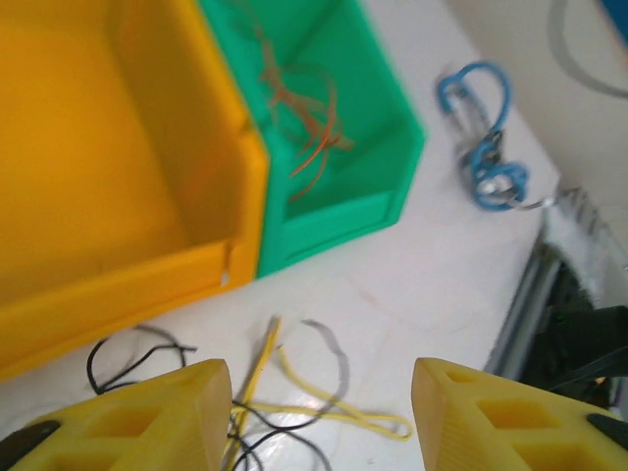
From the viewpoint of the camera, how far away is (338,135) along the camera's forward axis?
27.0 centimetres

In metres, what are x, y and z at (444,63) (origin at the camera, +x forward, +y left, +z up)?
(0.461, -0.156, 0.207)

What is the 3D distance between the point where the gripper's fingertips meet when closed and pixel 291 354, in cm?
13.4

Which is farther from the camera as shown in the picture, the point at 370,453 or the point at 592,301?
the point at 592,301

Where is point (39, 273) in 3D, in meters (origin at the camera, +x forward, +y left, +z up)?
(0.164, 0.118, -0.017)

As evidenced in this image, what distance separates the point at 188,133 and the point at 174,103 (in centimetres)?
1.7

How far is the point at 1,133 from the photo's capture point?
6.82 inches

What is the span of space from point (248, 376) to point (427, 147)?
27.8 centimetres

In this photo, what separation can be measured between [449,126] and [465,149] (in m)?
0.031

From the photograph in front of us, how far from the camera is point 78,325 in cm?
13.6

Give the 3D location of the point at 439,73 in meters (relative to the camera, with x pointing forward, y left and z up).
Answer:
(0.446, -0.145, 0.188)

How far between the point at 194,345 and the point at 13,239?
0.092 metres

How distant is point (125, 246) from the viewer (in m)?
0.188

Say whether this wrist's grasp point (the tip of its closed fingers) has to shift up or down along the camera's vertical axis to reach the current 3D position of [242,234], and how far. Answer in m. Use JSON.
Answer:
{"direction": "up", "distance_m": 0.035}

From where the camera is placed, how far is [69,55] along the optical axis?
0.667 feet

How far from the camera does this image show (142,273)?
0.146m

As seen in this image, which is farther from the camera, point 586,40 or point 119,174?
point 586,40

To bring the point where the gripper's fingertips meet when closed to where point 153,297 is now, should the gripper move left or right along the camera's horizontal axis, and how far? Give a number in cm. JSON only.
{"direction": "left", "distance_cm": 6.6}

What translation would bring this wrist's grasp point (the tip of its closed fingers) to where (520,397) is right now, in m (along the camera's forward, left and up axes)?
(-0.024, -0.036, 0.005)

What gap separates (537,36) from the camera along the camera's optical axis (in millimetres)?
534

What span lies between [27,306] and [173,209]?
93 millimetres

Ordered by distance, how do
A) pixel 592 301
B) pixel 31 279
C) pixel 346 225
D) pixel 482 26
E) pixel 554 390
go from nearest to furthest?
pixel 31 279, pixel 346 225, pixel 554 390, pixel 592 301, pixel 482 26

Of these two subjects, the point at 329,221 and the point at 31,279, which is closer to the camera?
the point at 31,279

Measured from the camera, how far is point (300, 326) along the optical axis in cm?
23.2

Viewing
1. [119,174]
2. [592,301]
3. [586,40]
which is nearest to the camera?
[119,174]

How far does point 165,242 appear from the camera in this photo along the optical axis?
0.199 m

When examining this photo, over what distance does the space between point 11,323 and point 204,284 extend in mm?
69
